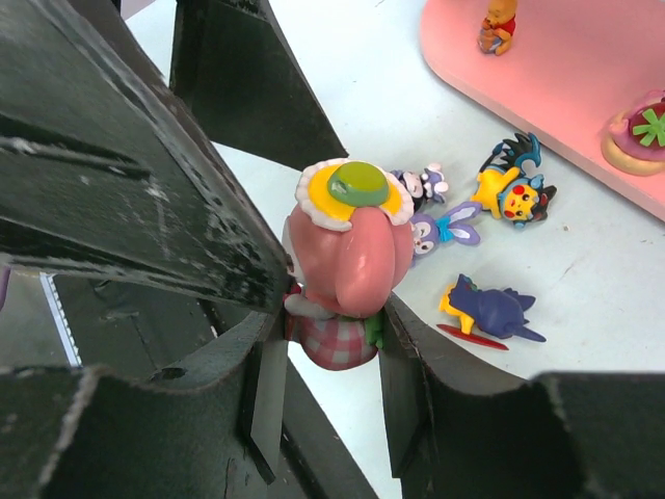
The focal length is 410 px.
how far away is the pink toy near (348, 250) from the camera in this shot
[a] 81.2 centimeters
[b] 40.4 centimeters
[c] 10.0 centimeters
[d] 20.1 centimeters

[c] 10.0 centimeters

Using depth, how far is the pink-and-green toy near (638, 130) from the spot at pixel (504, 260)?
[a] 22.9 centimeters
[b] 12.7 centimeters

[b] 12.7 centimeters

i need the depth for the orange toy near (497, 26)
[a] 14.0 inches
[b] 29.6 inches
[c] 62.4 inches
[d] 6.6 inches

[a] 14.0 inches

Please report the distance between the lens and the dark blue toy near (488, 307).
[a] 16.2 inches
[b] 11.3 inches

[b] 11.3 inches

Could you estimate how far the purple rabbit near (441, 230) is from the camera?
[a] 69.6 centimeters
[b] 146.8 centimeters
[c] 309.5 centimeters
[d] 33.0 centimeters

[d] 33.0 centimeters

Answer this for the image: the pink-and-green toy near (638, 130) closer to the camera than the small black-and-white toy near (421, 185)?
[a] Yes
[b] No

[a] Yes

